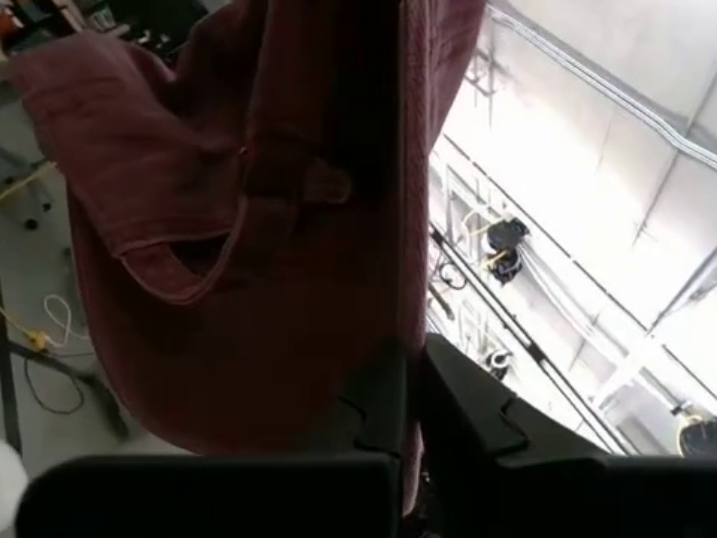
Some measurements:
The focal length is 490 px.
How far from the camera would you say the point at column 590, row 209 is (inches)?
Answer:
127.6
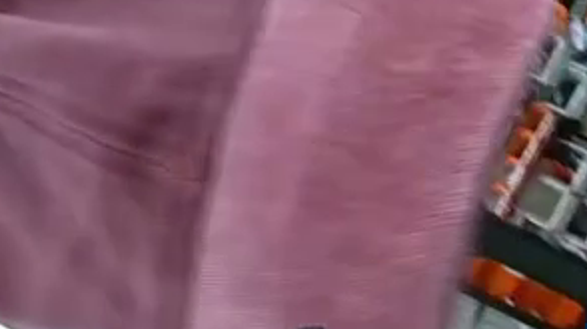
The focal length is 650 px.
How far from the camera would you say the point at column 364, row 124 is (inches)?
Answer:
6.8
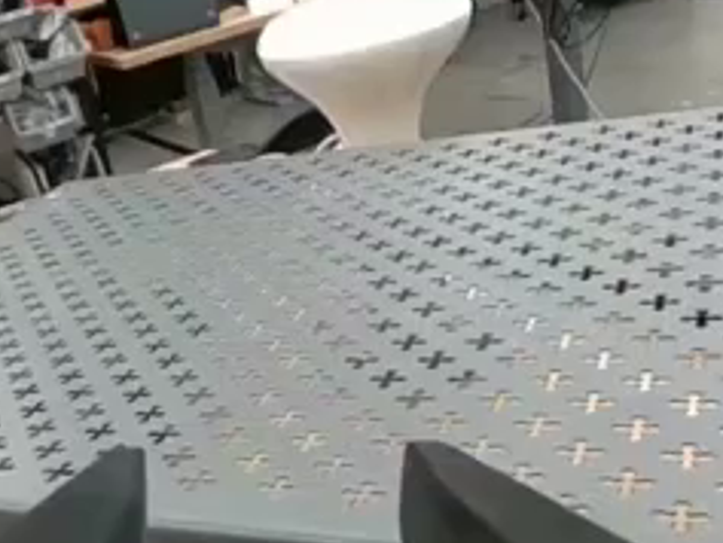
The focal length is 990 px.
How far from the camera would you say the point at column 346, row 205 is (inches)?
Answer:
11.7
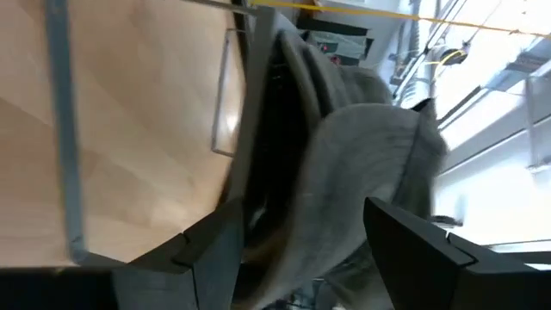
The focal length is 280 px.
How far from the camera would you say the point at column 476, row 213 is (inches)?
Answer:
115.7
